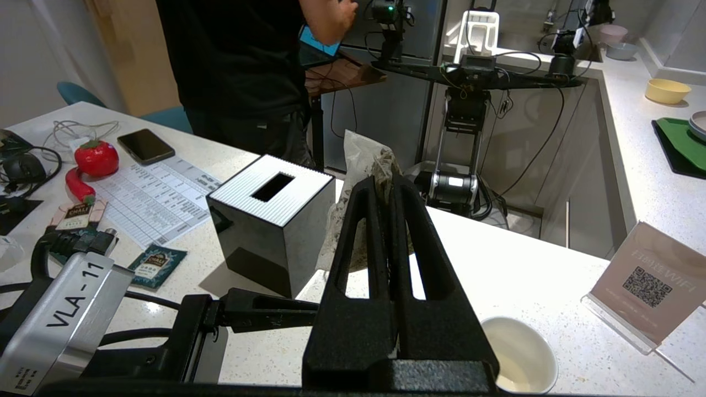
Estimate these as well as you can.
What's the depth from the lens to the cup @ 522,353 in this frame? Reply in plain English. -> The distance from the camera to the cup @ 522,353 is 0.397 m.
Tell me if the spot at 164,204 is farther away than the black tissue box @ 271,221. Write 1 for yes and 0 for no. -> 1
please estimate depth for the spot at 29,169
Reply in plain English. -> Looking through the camera, the spot at 29,169 is about 0.744 m away.
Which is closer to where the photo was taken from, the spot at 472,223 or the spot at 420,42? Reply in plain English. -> Of the spot at 472,223 and the spot at 420,42, the one in front from the camera's view is the spot at 472,223.
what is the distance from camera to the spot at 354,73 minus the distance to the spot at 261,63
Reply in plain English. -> Behind the spot at 261,63, at a greater camera distance, sits the spot at 354,73, by 0.524 m.
